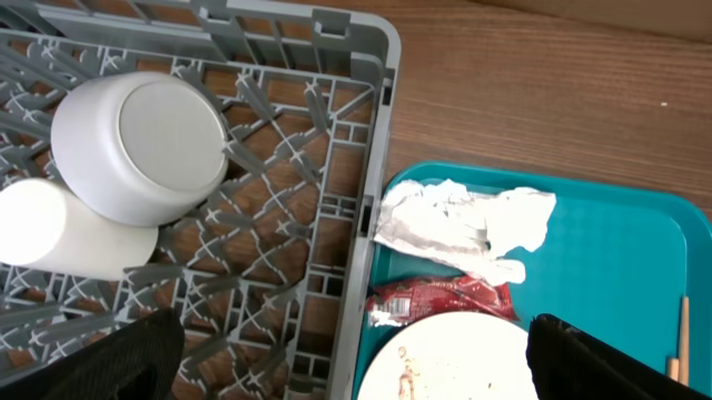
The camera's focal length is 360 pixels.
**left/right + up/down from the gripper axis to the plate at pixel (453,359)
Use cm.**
8.5 centimeters to the right / 19.2 centimeters down

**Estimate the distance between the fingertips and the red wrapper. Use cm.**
~23.3 centimeters

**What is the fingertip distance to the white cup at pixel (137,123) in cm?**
~21.9 centimeters

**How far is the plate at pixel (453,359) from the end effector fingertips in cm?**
~25.9 centimeters

